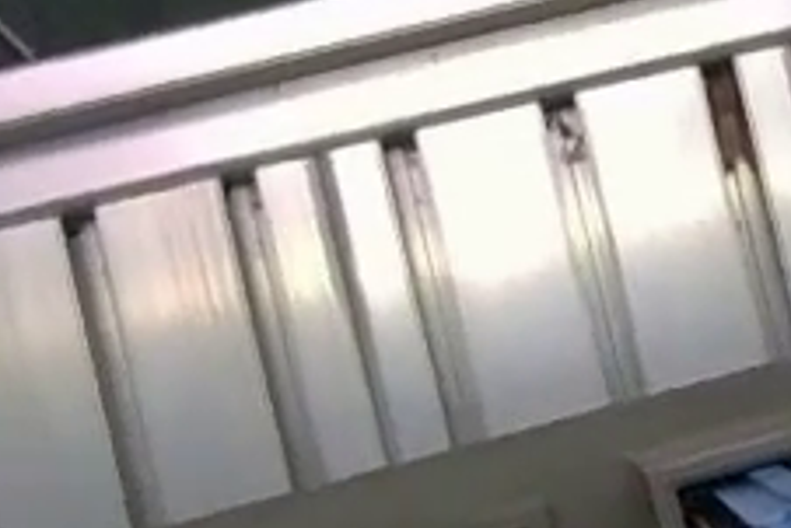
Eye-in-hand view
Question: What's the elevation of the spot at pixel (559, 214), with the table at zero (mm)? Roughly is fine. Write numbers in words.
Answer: Zero millimetres

